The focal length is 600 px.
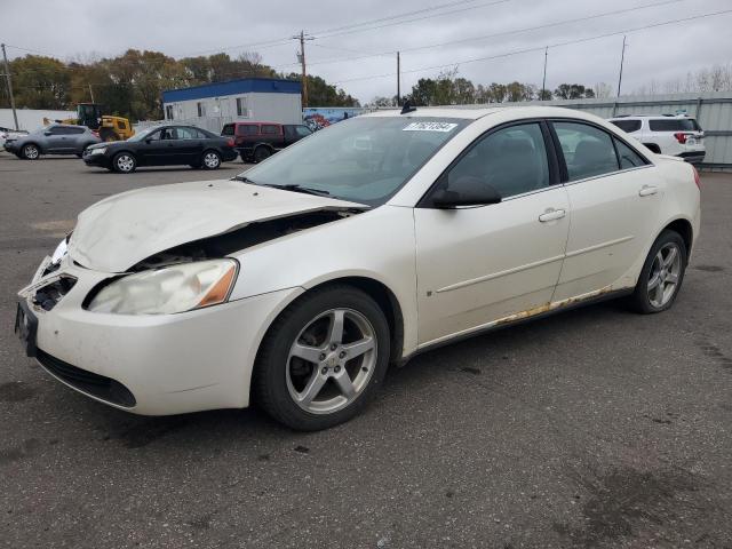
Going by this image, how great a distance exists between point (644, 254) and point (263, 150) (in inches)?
853

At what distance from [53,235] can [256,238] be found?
6364mm

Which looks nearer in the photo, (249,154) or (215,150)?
(215,150)

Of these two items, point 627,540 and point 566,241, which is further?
point 566,241

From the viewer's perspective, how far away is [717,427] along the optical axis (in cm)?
299

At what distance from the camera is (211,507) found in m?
2.34

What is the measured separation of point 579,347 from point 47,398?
3.27 metres

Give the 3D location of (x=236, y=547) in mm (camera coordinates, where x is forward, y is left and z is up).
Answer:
(2121, 461, -968)

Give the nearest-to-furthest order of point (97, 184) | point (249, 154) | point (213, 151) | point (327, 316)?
point (327, 316) → point (97, 184) → point (213, 151) → point (249, 154)

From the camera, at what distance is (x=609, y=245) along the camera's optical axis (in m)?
4.09

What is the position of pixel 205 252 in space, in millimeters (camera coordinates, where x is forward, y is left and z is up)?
(2830, 761, 106)

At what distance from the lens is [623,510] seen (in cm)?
234

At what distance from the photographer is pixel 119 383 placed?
2.47 meters

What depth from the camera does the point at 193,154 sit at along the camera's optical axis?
66.0 feet

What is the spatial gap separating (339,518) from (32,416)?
1748 mm

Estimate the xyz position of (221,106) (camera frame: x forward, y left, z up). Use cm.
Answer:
(4372, 1058, 1226)

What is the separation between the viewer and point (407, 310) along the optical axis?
3.09 m

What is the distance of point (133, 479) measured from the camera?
98.7 inches

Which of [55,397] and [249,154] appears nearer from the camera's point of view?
[55,397]

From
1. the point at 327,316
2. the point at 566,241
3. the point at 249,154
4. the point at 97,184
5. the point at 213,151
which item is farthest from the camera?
the point at 249,154

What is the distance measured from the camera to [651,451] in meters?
2.77

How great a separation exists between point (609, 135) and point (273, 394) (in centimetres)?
316

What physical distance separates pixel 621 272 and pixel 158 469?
3.33 metres
